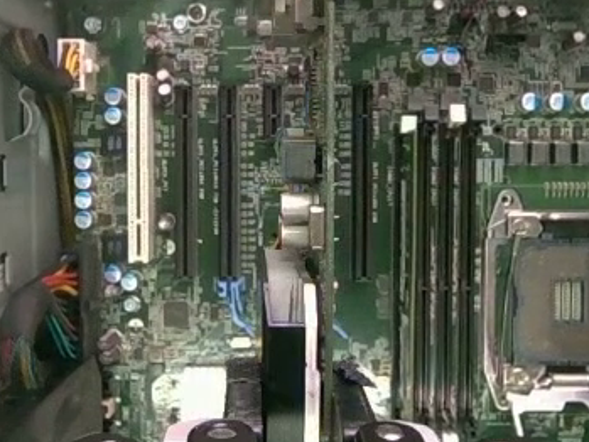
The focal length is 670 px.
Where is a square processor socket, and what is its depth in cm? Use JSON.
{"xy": [566, 282], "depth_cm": 30.6}
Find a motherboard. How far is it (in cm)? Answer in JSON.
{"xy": [540, 161], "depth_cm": 30.5}
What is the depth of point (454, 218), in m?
0.31
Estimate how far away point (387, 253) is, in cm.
31.0
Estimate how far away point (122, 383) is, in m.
0.32
